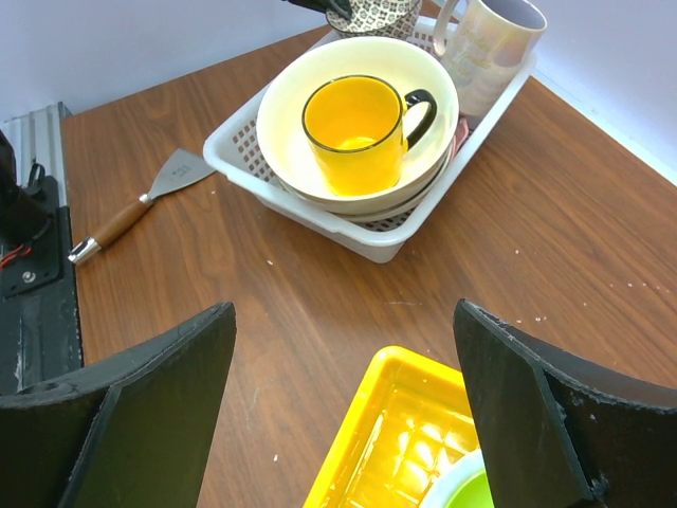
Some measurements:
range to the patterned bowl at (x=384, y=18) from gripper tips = 44 cm
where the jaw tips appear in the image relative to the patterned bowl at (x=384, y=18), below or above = below
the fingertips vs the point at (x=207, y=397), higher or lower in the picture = higher
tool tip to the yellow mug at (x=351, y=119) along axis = 29 cm
